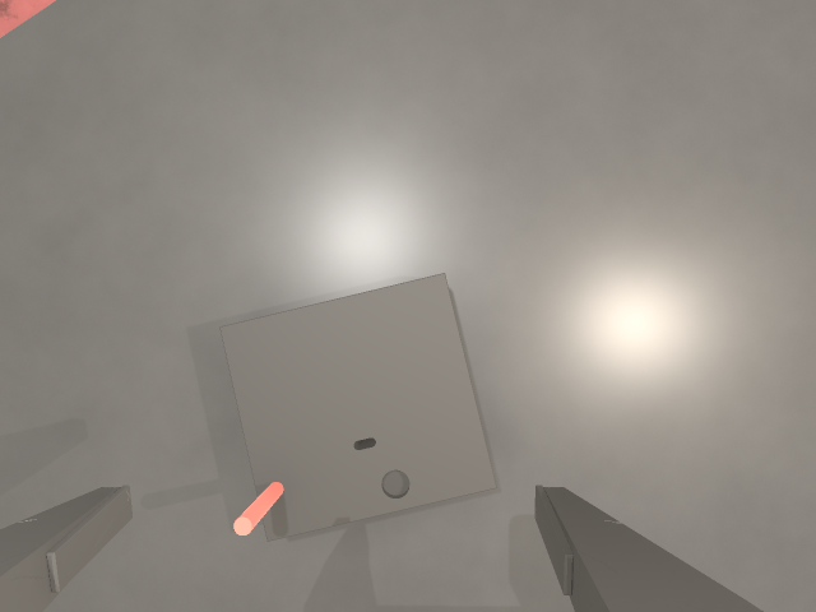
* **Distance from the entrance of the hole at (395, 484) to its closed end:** 0.2 inches
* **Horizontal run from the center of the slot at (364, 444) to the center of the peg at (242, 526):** 2.2 inches
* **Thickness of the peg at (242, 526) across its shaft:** 0.3 inches
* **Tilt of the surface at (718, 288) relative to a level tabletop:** 0 degrees
